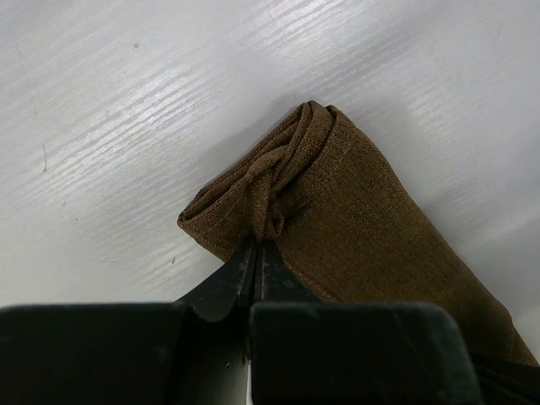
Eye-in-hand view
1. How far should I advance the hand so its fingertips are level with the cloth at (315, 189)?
about 1.8 cm
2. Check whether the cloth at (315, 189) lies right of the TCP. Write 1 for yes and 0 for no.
1
